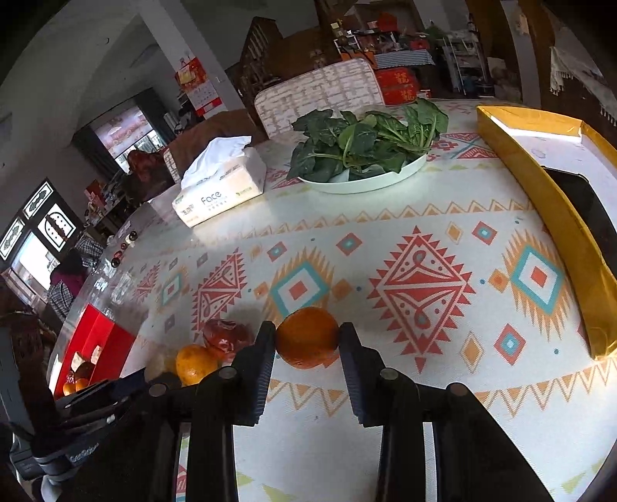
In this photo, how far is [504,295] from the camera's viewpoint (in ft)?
0.358

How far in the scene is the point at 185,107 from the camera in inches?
82.70

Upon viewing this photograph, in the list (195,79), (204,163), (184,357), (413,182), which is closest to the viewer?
(184,357)

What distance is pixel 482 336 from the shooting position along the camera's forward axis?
0.103m

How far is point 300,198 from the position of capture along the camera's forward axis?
27.1cm

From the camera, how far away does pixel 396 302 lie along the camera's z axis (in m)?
0.143

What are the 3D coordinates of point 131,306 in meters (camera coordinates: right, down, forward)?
(-0.269, 0.062, 0.293)

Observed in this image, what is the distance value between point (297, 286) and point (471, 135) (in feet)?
1.010

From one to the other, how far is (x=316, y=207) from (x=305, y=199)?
2.8cm

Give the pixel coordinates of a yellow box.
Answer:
[548, 216]

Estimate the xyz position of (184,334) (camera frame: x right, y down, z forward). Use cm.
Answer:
(-11.8, 6.6, 20.4)

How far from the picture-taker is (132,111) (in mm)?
3857

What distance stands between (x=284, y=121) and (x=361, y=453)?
829 mm

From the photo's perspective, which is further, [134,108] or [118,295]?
[134,108]

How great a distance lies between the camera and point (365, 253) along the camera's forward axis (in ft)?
0.586

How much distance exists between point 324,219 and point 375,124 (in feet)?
0.362

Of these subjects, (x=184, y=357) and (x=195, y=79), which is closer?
(x=184, y=357)

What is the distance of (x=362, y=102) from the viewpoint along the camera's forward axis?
592 mm
